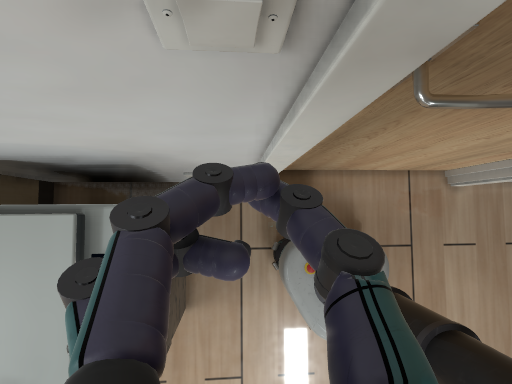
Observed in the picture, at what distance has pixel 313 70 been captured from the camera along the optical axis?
0.265 m

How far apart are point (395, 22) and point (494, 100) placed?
259 mm

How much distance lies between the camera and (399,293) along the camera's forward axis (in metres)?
0.747

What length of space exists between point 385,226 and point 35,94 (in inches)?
54.47

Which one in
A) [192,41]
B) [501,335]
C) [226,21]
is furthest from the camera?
[501,335]

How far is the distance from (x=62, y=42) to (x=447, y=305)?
1689 millimetres

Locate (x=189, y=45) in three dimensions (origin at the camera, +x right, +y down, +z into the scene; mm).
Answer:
(-47, -103, 207)

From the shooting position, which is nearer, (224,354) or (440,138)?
(440,138)

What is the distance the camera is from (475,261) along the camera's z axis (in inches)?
55.45

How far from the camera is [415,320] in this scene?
58.0 cm

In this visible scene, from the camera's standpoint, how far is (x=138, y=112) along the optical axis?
37.5cm

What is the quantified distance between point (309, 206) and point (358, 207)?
1379 mm

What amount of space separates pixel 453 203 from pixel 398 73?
4.806ft

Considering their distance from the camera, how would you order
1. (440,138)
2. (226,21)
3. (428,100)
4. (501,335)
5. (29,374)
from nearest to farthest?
(226,21) < (428,100) < (29,374) < (440,138) < (501,335)

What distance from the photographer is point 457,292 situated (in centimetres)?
139.2

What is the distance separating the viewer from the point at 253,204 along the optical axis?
9.0cm

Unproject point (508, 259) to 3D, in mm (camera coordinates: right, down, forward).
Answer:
(1217, 325, 1423)

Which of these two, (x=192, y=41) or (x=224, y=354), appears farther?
(x=224, y=354)

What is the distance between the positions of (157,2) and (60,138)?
444mm

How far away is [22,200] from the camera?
3.527 ft

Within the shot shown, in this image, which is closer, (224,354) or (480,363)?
(480,363)

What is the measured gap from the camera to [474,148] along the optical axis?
89.5cm

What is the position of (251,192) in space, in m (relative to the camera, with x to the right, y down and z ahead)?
(-0.001, 0.000, 0.079)
